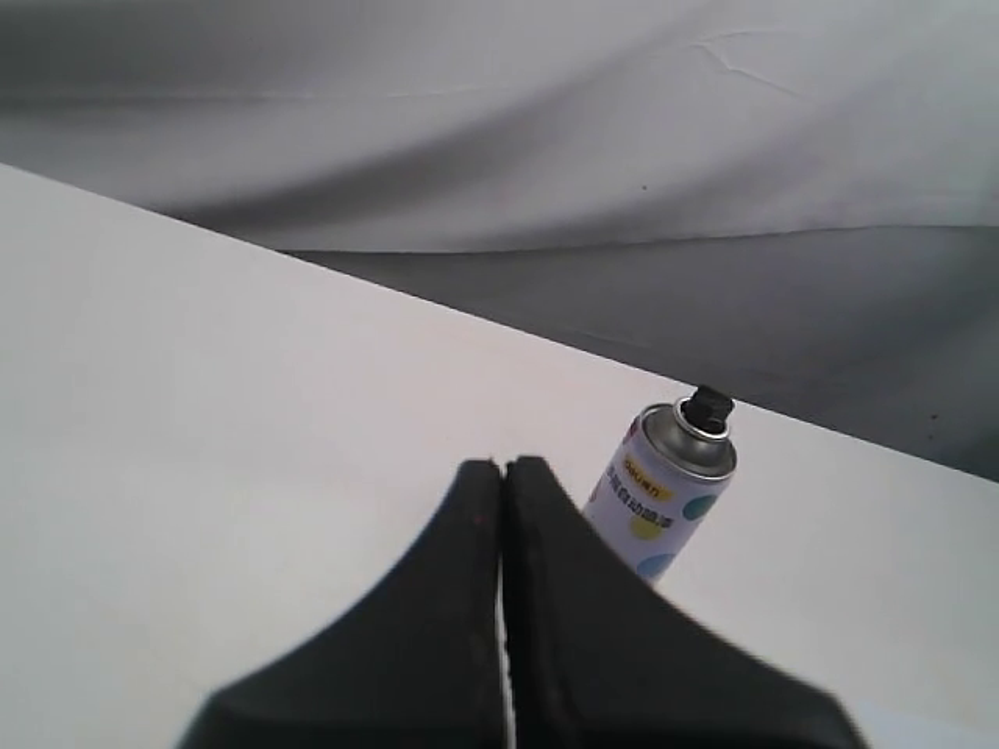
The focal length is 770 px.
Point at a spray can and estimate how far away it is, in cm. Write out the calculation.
Position in the image: (670, 489)
Endpoints: (621, 442), (711, 507)
Size in pixels = sqrt((711 - 621)**2 + (507 - 442)**2) = 111 px
True size ~ 5.7 cm
Distance from the camera = focal length * true size / size in pixels = 770 * 5.7 / 111 = 39.5 cm
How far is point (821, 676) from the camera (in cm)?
49.5
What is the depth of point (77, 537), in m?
0.41
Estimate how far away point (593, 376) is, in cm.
67.4
